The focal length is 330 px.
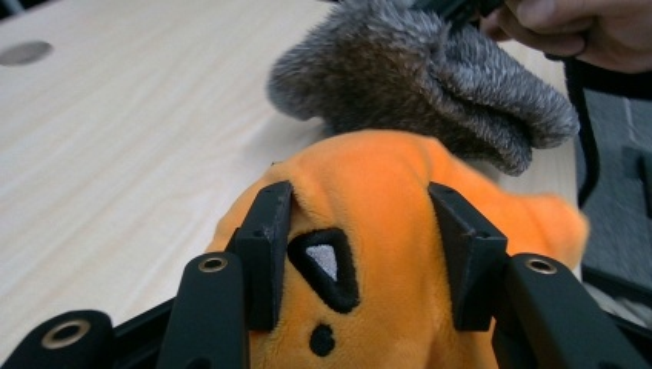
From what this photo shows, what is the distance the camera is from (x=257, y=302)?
0.077 m

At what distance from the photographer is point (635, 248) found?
997 millimetres

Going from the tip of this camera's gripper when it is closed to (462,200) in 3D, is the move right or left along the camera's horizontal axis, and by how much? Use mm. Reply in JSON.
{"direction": "right", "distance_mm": 28}

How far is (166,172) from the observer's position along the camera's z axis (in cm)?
23.8

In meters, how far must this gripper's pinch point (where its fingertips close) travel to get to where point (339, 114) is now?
0.119

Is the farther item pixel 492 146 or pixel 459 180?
pixel 492 146

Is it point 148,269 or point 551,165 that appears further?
point 551,165

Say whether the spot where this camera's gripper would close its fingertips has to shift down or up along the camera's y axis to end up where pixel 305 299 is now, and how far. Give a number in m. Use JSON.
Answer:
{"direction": "down", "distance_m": 0.023}

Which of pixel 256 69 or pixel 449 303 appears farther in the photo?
pixel 256 69

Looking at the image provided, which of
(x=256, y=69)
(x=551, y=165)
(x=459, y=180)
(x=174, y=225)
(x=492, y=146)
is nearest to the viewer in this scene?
(x=459, y=180)

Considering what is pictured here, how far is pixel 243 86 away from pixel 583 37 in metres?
0.254

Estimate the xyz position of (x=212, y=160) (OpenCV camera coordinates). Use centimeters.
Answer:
(-8.3, -1.8, 24.6)

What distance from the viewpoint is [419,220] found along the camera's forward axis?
0.306 feet

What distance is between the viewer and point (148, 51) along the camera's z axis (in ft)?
1.125

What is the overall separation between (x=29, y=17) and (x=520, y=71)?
1.696 feet

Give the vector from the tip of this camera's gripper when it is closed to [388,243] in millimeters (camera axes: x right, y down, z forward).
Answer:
(7, 8, -23)

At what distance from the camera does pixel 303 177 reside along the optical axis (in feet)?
0.348

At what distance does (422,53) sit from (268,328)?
0.132m

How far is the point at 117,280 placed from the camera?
0.613 feet

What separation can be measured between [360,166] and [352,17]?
0.091 meters

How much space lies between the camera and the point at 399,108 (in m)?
0.197

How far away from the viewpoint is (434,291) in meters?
0.087

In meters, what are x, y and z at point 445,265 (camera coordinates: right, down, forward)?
(0.032, 0.022, 0.089)

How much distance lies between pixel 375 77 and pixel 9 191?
0.835ft

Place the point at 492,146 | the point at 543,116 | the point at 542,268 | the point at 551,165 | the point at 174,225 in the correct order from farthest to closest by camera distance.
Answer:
the point at 551,165
the point at 174,225
the point at 492,146
the point at 543,116
the point at 542,268

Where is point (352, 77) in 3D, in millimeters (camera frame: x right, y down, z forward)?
(15, -61, 189)

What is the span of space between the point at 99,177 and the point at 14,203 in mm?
51
